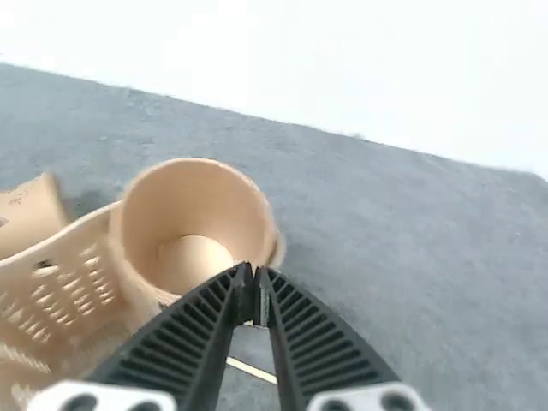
Who's closer to the camera, point (56, 396) or point (239, 34)?
[A] point (239, 34)
[B] point (56, 396)
B
ok so point (59, 92) and point (335, 390), which one is further away from the camera in this shot
[A] point (59, 92)
[B] point (335, 390)
A
Please tell me the depth of point (448, 209) as seen from the camera.
[A] 23 cm
[B] 199 cm
[C] 98 cm
[D] 48 cm
D
Say how far point (59, 92) is from point (437, 175).
[A] 51 cm
[B] 31 cm
A
distance from camera to point (437, 175)?
[A] 51 cm
[B] 90 cm
[C] 158 cm
A
Find the distance between point (300, 158) and the camera.
[A] 49 cm
[B] 28 cm
A
How much is the distance from point (300, 158) to point (239, 34)?
[A] 11 cm
[B] 17 cm
[C] 7 cm
[D] 26 cm
B
